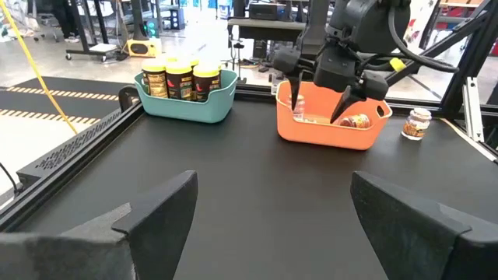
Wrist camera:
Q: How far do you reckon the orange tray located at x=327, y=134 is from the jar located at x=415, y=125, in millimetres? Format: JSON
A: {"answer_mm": 200}
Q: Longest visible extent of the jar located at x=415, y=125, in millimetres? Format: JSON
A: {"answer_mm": 63}
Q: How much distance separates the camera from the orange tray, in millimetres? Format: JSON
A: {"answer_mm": 461}
